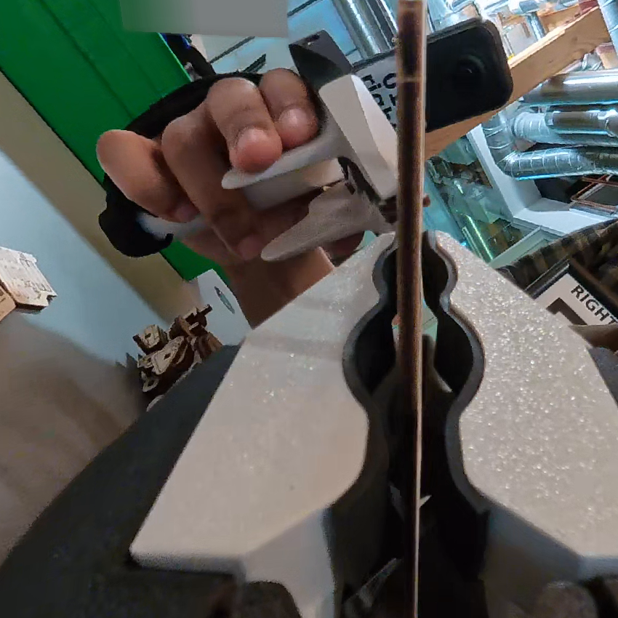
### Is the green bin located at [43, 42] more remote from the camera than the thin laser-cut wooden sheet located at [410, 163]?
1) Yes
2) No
1

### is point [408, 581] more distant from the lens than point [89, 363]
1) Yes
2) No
2

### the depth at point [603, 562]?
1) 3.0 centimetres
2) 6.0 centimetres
2

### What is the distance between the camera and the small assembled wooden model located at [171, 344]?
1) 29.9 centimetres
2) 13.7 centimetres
1

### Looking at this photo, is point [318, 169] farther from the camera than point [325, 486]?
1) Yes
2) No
1

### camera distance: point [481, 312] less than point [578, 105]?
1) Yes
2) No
1

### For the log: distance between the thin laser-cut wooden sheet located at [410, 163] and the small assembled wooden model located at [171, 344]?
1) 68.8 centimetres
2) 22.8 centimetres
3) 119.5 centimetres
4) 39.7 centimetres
2

